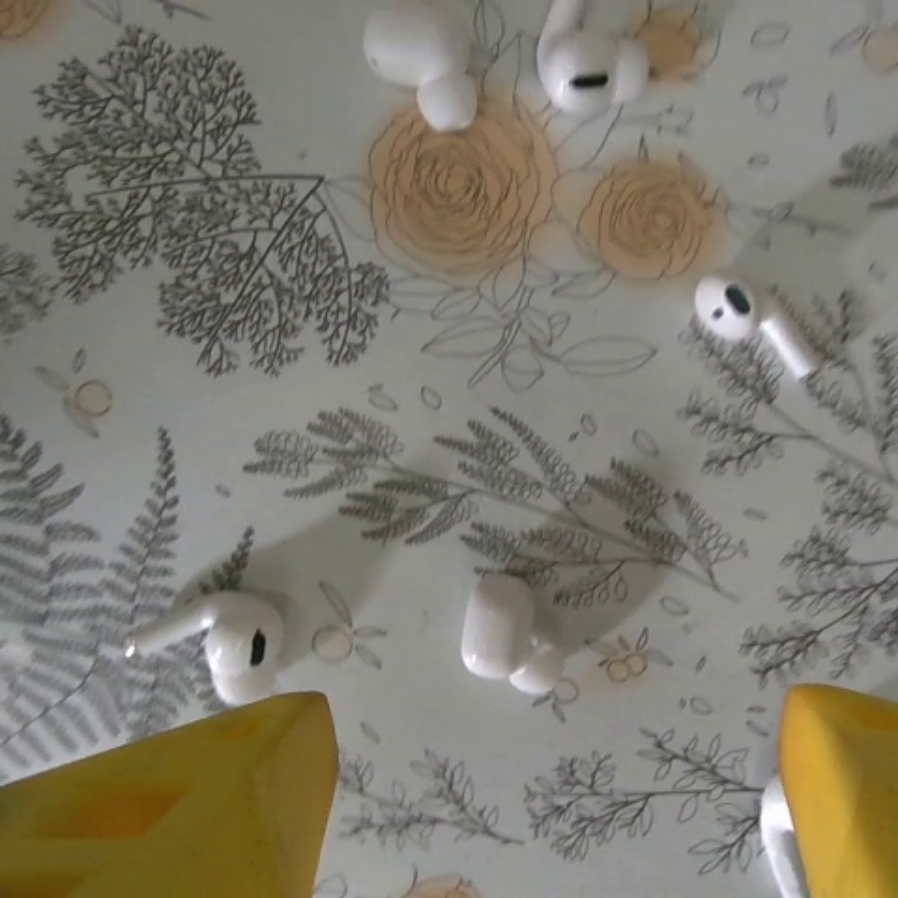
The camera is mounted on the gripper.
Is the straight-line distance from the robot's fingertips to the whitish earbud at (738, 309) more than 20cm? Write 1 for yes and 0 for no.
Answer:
0
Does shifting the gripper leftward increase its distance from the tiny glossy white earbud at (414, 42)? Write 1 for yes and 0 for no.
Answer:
0
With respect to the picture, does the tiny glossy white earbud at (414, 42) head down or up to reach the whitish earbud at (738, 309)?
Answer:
down
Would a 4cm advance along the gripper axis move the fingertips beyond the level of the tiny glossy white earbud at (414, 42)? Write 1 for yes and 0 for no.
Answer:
0
